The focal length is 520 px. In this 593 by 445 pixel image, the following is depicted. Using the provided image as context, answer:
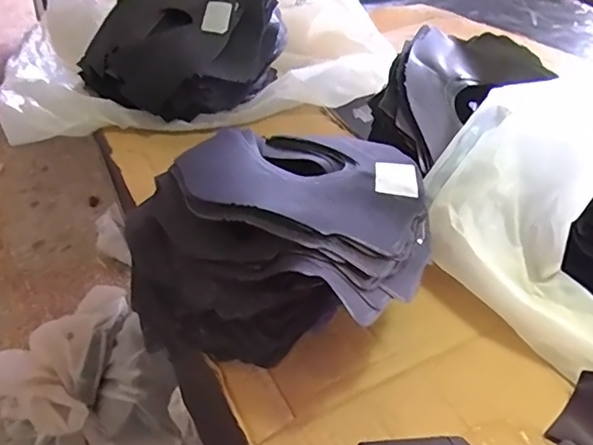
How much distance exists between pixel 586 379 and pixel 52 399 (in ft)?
3.285

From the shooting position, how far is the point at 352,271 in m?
0.321

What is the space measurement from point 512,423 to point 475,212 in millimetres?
172

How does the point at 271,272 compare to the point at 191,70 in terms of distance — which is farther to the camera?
the point at 191,70

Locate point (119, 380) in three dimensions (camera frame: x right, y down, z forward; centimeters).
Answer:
(-36.3, 32.6, 107.1)

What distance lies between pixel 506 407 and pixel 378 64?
0.470m

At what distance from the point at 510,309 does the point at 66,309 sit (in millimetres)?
1226

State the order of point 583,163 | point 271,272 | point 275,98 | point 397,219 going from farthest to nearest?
1. point 275,98
2. point 583,163
3. point 397,219
4. point 271,272

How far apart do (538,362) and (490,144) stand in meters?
0.188

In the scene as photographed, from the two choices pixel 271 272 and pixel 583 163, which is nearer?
pixel 271 272

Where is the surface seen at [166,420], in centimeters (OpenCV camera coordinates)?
(-26.7, 40.8, 107.1)

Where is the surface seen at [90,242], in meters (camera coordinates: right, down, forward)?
(-0.625, 0.062, 1.589)

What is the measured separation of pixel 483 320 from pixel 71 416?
0.902m

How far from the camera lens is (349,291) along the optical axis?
1.034 feet

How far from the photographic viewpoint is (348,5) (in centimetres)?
90.4

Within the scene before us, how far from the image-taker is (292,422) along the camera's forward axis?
36.3 centimetres

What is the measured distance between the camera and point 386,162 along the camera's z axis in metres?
0.411

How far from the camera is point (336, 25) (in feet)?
2.855

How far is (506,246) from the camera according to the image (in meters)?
0.455

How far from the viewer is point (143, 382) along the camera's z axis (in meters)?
1.053

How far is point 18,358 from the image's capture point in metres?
1.060

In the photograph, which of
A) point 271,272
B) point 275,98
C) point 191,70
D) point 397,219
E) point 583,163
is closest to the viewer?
point 271,272

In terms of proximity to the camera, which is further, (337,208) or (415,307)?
(415,307)
